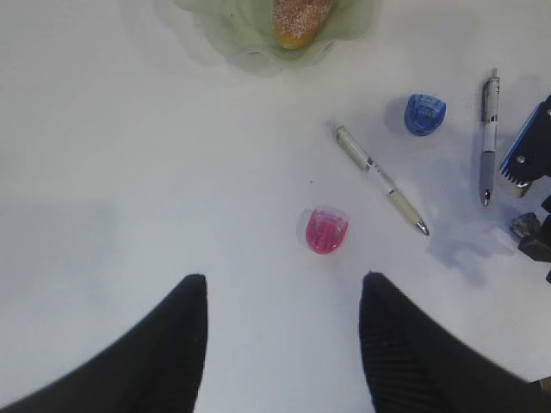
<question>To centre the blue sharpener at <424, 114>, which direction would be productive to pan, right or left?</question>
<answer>right</answer>
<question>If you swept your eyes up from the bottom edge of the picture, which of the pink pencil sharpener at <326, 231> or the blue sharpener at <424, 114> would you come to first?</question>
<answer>the pink pencil sharpener</answer>
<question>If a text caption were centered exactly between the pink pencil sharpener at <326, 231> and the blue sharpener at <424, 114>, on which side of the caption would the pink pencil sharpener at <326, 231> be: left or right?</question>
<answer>left</answer>
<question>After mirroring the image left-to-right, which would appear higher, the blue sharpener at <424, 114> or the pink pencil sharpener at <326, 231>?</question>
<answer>the blue sharpener</answer>
